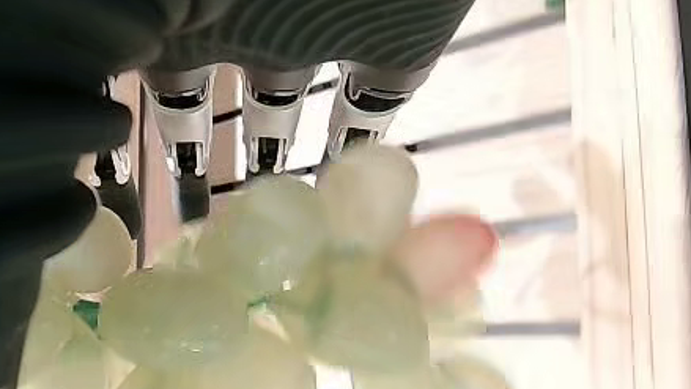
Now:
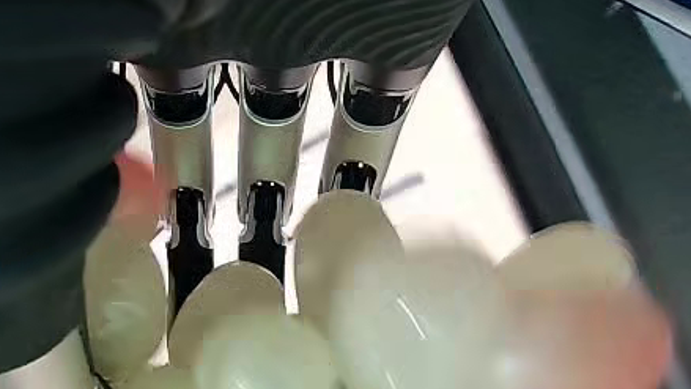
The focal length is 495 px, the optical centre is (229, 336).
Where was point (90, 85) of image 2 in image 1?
on the gripper
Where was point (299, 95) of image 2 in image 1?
on the gripper
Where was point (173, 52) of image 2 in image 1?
on the gripper
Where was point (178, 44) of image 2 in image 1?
on the gripper
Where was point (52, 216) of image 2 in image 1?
on the gripper
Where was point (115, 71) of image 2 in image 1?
on the gripper
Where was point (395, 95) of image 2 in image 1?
on the gripper
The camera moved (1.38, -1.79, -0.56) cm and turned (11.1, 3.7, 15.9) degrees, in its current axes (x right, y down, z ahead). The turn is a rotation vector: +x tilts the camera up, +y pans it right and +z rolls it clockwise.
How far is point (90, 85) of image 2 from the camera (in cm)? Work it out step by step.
In image 1: it moves with the camera, so can't triangulate
Depth by eye: about 5.4 cm
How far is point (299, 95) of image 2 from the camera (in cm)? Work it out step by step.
In image 1: it moves with the camera, so can't triangulate
Depth by eye: about 11.7 cm
